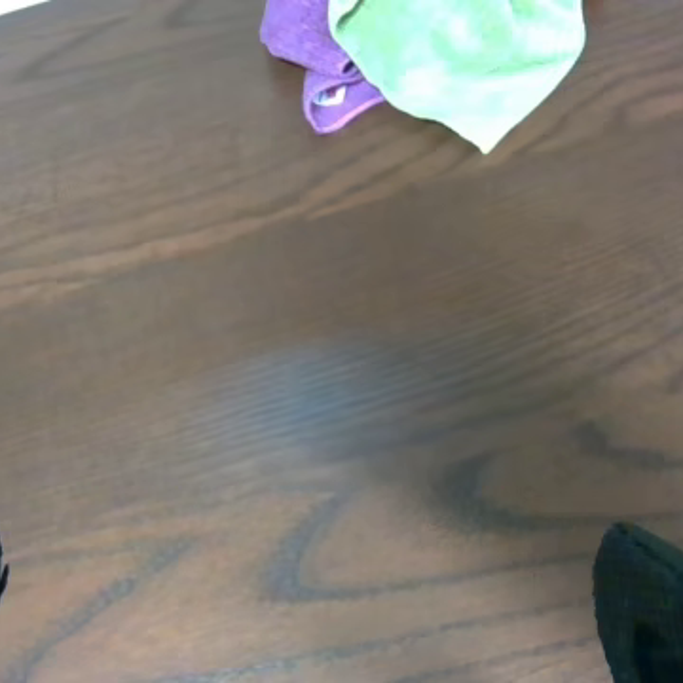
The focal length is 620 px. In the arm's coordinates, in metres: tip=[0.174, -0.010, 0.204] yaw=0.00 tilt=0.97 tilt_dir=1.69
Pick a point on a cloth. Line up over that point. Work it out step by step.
Cloth: at (465, 59)
Going straight down, the gripper lands at: (375, 651)
Offset right in the picture ~ 0.083 m
Offset up in the picture ~ 0.360 m
Picture right, in the arm's axes = (cos(yaw), sin(yaw)) = (cos(0.00), sin(0.00)) = (1.000, 0.000)
Picture up, in the arm's axes = (-sin(yaw), cos(yaw)) = (0.000, 1.000)
Move = offset right * picture right + offset up * picture up = 0.083 * (1.000, 0.000) + 0.360 * (0.000, 1.000) = (0.083, 0.360) m
Goal = tip + move = (0.174, -0.010) + (0.083, 0.360) = (0.257, 0.350) m
Distance to move = sqrt(0.083**2 + 0.360**2) = 0.369 m
Lined up to begin with (within 0.02 m)? 0.369 >= 0.02, so no
